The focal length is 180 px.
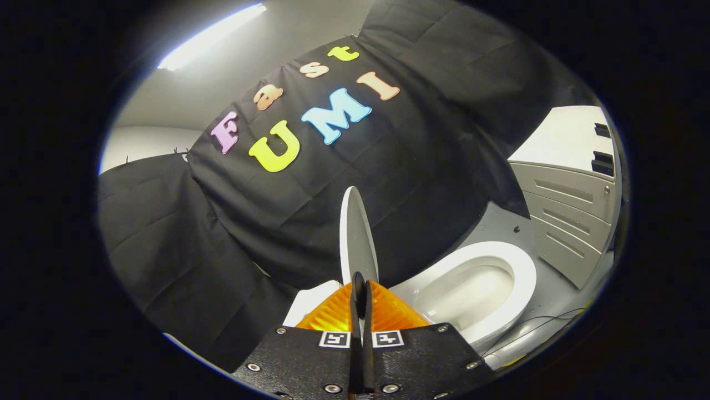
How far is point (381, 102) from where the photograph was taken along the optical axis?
97.7cm

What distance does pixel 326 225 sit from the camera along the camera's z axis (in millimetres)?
1022

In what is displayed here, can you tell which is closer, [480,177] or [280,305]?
[280,305]

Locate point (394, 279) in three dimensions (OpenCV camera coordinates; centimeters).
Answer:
(21.4, 55.5, 112.7)

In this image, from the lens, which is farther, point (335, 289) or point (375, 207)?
point (375, 207)

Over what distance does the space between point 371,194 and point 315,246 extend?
18.92 inches

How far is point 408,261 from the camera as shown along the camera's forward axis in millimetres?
1126

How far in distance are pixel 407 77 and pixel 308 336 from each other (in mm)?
1438

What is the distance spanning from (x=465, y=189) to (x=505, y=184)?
328 mm

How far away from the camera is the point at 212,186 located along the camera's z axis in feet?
2.830

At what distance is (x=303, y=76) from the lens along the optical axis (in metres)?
0.899

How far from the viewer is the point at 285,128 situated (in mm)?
939

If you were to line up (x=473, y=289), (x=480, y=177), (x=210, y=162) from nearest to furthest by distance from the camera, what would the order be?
1. (x=473, y=289)
2. (x=210, y=162)
3. (x=480, y=177)

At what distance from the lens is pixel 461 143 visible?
105.0 centimetres

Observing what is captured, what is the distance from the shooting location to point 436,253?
115.5 cm

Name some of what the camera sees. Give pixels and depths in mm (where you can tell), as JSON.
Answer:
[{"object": "grey-white drawer cabinet", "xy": [572, 222]}, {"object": "white toilet lid", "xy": [356, 234]}, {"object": "grey floor", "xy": [499, 228], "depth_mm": 995}, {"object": "thin dark cable", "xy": [554, 318]}]

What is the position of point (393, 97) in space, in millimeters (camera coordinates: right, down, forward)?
(206, -829, 983)

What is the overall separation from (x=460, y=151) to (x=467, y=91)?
496 mm
